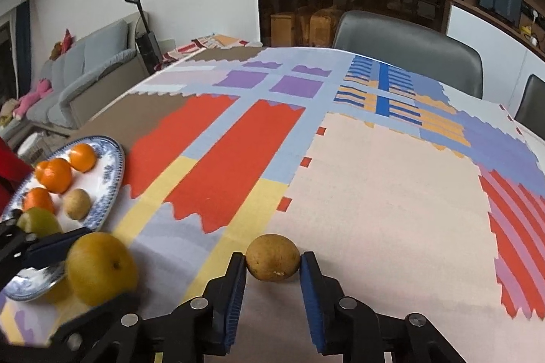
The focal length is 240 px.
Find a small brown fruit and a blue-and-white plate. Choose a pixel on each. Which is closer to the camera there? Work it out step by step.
Small brown fruit: at (272, 257), depth ≈ 10.9 cm
Blue-and-white plate: at (101, 183), depth ≈ 17.9 cm
Compare the depths: 10.9 < 17.9
Answer: small brown fruit
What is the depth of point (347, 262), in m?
0.137
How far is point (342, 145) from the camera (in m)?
0.209
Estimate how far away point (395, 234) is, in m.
0.147
